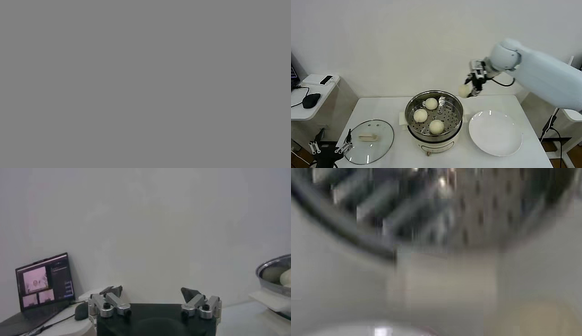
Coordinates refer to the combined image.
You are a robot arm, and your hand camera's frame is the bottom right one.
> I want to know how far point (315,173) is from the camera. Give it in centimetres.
35.9 cm
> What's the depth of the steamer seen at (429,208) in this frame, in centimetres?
38.4 cm
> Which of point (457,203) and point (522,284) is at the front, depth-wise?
point (457,203)
